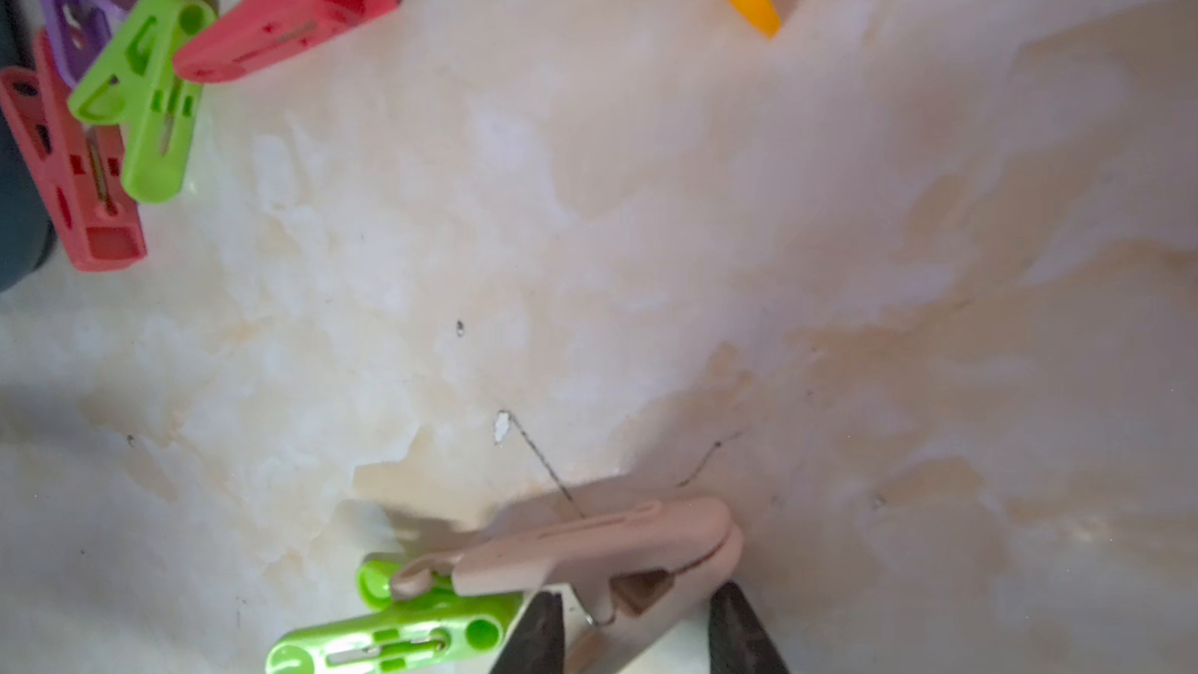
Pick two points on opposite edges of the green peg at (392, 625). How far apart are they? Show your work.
Real size ~ 2.8 cm
Edges: (378, 560), (402, 672)
Size in the image = sqrt((402 - 378)**2 + (672 - 560)**2) = 115 px
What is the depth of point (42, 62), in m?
0.13
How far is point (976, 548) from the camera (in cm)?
8.2
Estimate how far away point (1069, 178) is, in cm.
7.0
